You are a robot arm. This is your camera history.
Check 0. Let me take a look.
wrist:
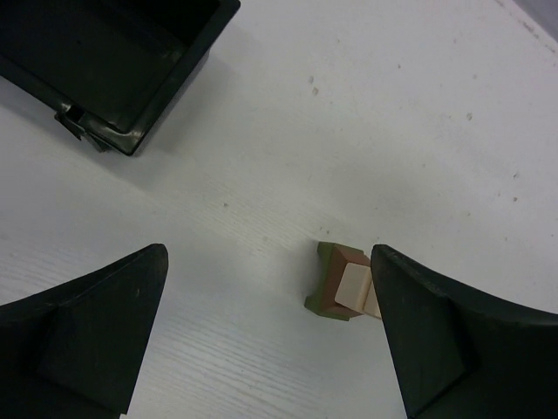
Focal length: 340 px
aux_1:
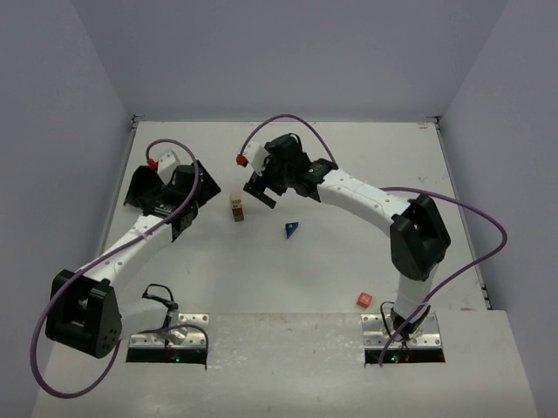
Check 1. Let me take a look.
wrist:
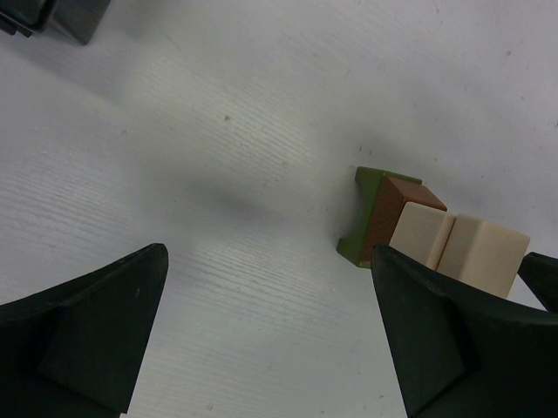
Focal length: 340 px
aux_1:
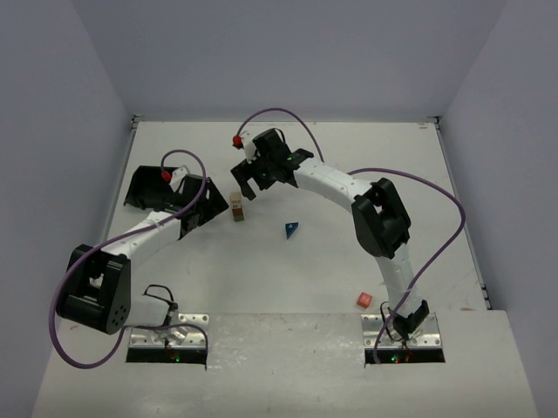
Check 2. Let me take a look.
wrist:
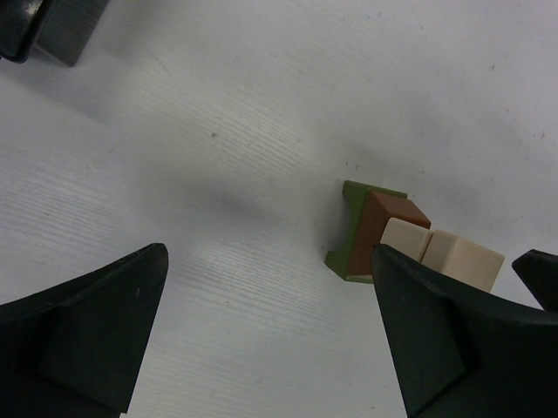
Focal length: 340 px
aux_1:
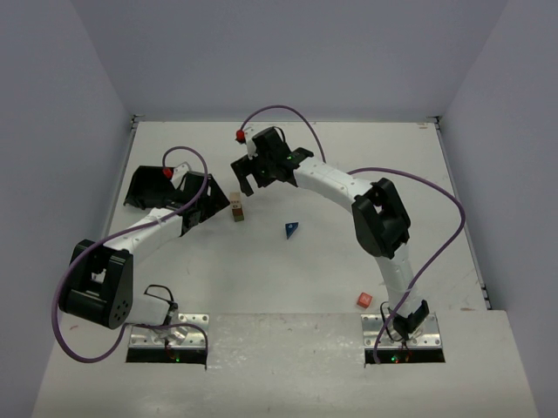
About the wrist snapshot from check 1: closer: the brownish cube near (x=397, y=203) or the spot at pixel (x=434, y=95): brownish cube near (x=397, y=203)
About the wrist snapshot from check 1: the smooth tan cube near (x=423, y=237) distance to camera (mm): 155
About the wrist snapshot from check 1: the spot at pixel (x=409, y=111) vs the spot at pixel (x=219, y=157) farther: spot at pixel (x=409, y=111)
